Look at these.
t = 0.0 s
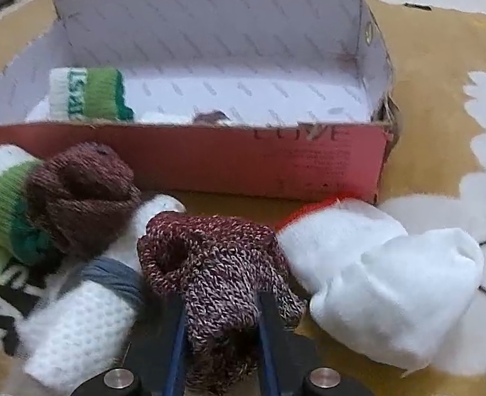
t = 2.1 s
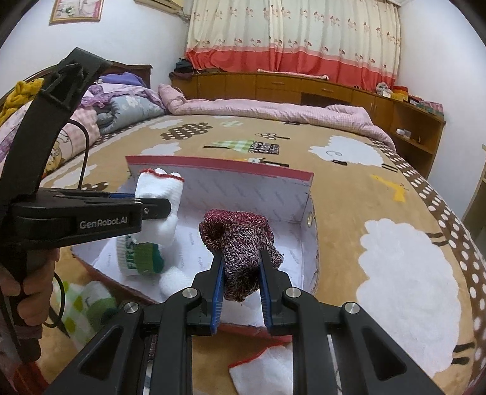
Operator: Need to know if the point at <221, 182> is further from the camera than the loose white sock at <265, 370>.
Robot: yes
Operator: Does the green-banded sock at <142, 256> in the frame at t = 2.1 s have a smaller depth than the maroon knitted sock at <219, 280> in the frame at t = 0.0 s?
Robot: no
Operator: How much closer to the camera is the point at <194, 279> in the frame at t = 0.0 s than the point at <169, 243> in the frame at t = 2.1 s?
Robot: 64 millimetres
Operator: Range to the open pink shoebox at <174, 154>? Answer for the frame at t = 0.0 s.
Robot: around 191 millimetres
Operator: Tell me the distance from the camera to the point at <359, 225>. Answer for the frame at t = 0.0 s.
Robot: around 151 millimetres
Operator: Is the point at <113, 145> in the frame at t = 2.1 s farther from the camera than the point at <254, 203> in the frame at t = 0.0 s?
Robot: yes
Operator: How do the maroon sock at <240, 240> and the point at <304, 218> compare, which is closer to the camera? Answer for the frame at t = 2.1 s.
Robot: the maroon sock at <240, 240>
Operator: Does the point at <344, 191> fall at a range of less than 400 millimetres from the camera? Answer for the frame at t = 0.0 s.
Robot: yes
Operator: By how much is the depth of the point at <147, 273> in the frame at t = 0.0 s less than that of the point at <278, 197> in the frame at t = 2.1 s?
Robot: 112 millimetres
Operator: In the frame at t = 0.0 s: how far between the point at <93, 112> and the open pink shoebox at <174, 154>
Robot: around 78 millimetres
